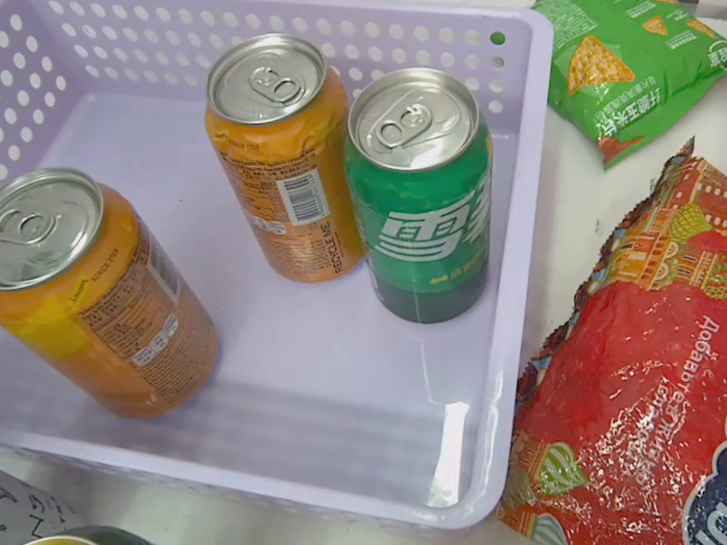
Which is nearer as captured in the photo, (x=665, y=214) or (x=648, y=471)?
(x=648, y=471)

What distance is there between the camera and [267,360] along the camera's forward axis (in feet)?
1.10

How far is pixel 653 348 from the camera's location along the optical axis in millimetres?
270

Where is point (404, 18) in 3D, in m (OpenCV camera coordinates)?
(0.025, -0.132, 0.343)

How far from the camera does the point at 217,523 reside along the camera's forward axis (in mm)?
301

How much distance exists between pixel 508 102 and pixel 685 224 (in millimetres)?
123

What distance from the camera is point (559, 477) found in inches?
10.26

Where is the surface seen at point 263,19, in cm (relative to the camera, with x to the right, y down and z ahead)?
(-5.6, -13.8, 36.7)

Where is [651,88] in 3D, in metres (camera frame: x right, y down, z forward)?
(0.180, -0.106, 0.372)

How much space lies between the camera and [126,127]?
43.7 cm

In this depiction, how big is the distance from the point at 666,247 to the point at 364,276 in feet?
0.52

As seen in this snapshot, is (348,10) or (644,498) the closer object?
(644,498)

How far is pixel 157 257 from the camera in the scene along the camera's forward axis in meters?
0.28

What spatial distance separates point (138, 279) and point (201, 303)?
0.304 ft

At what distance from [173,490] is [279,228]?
5.05 inches

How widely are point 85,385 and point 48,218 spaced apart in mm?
82

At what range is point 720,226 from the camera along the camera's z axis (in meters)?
0.29

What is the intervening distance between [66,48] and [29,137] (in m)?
0.06

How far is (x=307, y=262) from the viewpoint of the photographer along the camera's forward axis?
34.0 cm

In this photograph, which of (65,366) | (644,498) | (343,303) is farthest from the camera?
(343,303)

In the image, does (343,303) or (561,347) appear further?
(343,303)

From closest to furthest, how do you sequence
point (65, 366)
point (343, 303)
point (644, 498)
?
point (644, 498)
point (65, 366)
point (343, 303)

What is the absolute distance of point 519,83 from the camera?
1.170ft
